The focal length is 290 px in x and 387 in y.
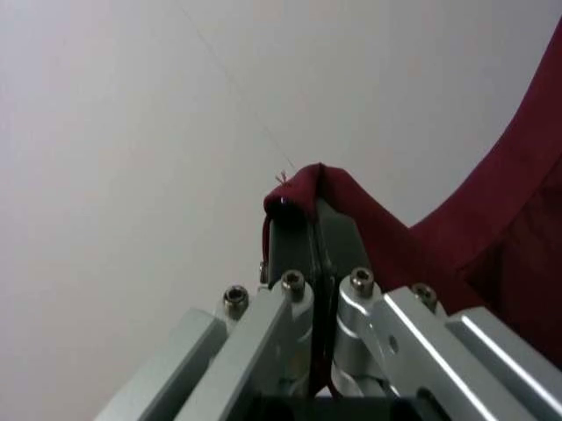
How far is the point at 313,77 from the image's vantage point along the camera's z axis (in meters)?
0.670

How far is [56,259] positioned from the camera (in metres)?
0.684

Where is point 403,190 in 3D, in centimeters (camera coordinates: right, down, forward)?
(29.9, -4.0, 66.4)

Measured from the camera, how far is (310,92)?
2.200ft

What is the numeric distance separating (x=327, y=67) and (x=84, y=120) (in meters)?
0.597

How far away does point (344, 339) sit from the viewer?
0.096 m

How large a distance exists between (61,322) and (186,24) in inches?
24.32

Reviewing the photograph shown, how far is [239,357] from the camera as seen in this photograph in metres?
0.067

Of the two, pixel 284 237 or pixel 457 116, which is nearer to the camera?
pixel 284 237

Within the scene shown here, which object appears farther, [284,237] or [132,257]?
[132,257]

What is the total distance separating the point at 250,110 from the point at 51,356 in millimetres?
648

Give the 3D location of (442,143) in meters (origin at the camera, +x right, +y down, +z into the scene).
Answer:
(0.388, -0.123, 0.658)

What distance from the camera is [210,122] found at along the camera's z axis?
681 millimetres

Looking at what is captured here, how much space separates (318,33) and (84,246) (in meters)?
0.681

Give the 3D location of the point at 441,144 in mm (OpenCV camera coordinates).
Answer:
(386, -122, 658)

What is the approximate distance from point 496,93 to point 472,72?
0.065 metres

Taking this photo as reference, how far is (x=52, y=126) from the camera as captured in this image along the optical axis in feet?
2.273

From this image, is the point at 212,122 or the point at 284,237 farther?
the point at 212,122

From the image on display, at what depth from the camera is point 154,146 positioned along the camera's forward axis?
685mm

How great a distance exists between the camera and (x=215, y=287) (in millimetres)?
681

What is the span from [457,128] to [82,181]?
0.898 metres
